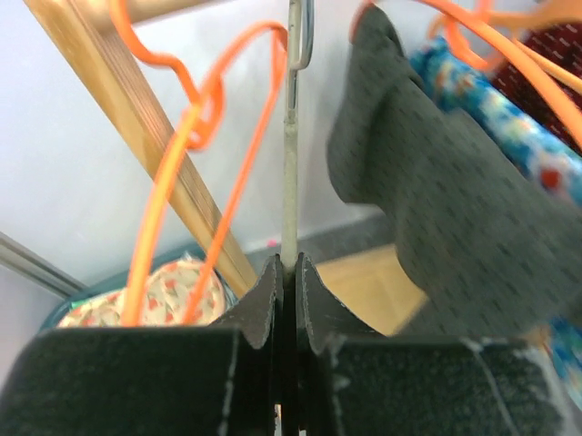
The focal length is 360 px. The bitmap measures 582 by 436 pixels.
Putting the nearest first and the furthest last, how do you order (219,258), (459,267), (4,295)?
1. (459,267)
2. (219,258)
3. (4,295)

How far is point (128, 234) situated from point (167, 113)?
0.274 meters

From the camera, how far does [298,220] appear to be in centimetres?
71.7

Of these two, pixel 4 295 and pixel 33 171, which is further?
pixel 4 295

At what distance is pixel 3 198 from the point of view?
1.716ft

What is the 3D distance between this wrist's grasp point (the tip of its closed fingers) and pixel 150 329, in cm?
11.5

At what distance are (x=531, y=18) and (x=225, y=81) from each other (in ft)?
1.077

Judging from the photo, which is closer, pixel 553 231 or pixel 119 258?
pixel 553 231

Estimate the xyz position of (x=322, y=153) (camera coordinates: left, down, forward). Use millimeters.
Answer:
(-43, -109, 590)

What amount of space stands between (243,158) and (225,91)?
0.400ft

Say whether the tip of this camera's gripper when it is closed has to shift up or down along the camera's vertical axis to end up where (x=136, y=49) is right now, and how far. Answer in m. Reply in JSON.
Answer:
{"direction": "up", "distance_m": 0.102}

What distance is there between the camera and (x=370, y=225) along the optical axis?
28.72 inches

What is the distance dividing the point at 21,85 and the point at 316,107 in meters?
0.364

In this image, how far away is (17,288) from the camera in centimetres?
60.7

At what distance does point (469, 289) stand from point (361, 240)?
455 mm

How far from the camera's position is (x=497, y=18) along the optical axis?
12.36 inches

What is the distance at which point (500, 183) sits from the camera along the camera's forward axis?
254 millimetres

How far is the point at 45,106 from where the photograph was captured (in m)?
0.433

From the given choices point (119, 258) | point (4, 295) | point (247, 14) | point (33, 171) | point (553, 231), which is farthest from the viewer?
point (119, 258)

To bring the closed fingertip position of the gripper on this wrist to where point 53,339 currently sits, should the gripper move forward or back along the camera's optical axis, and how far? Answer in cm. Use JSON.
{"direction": "back", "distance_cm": 11.5}

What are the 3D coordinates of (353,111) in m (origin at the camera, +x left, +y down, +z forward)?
(-0.063, -0.119, 0.391)

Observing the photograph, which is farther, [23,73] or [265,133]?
[265,133]

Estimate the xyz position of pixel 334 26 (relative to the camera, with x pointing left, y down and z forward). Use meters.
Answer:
(-0.046, -0.233, 0.429)

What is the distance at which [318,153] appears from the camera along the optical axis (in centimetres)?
58.8

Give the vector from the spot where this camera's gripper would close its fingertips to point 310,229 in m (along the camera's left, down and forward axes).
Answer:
(-0.031, 0.003, 0.595)

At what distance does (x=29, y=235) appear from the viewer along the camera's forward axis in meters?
0.591

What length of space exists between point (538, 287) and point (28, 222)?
68.2 centimetres
